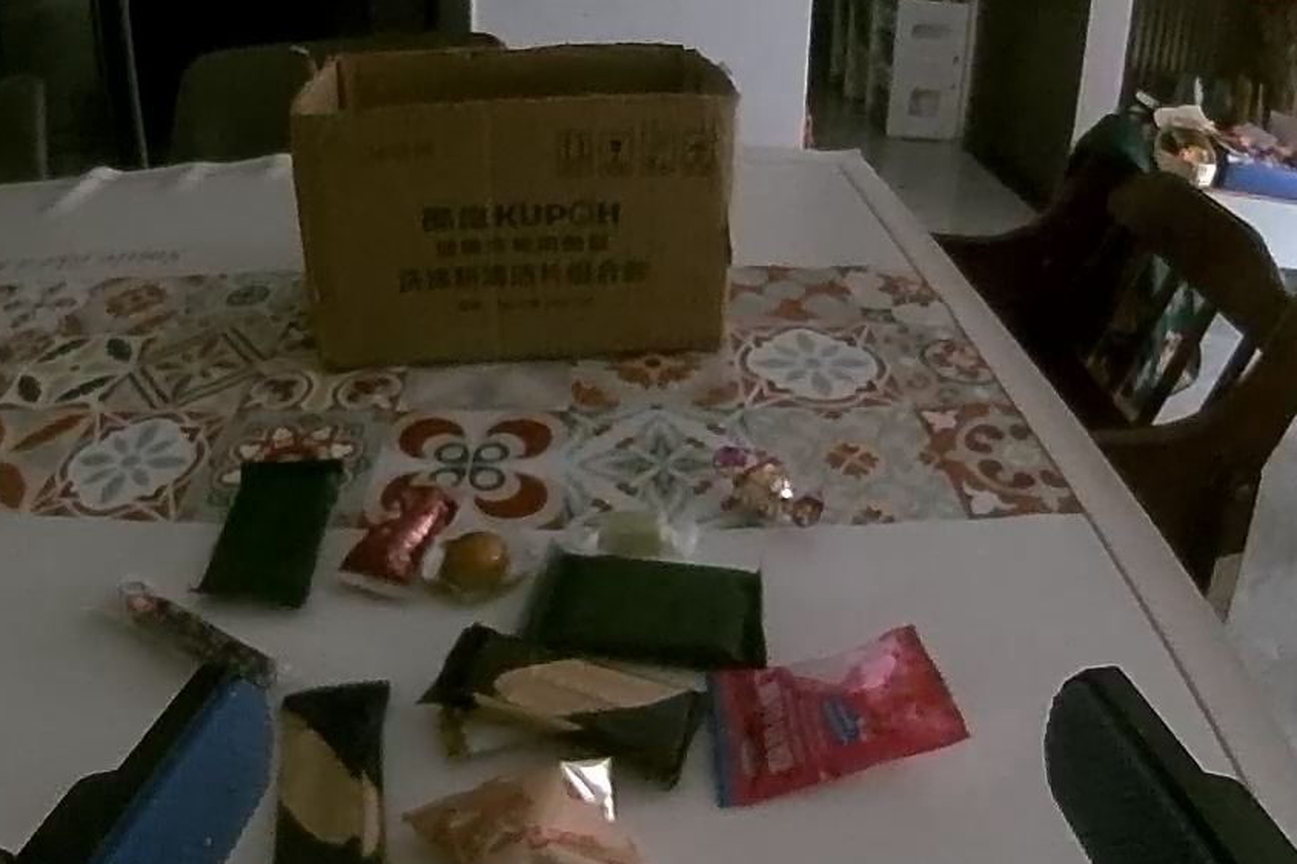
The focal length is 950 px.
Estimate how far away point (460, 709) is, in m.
0.291
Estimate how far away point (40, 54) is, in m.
1.572
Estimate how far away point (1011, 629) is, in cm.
34.9
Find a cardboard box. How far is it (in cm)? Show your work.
Pixel: (530, 202)
Edge pixels: (299, 212), (730, 191)
Size in the image = sqrt((730 - 299)^2 + (212 - 191)^2) = 432 px
Physical size: about 22.4 cm
Depth = focal length * physical size / size in the image = 950 * 22.4 / 432 = 49.3 cm
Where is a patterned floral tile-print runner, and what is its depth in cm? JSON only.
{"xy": [128, 395], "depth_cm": 48.3}
